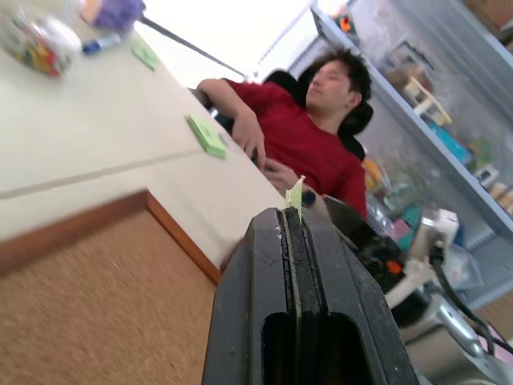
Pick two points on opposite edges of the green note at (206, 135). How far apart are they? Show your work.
True span ≈ 8.9 cm
Opposite edges: (196, 118), (221, 158)
Span in pixels = √((221 − 196)² + (158 − 118)²) = 47 px
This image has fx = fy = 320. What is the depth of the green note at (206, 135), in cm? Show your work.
Depth = focal length × true span ÷ span in pixels = 320 × 8.9 ÷ 47 = 60.6 cm
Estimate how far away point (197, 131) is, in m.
0.551
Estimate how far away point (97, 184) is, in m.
0.283
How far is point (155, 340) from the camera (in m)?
0.210
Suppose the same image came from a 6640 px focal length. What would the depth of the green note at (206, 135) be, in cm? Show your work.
Depth = focal length × true span ÷ span in pixels = 6640 × 8.9 ÷ 47 = 1257.4 cm
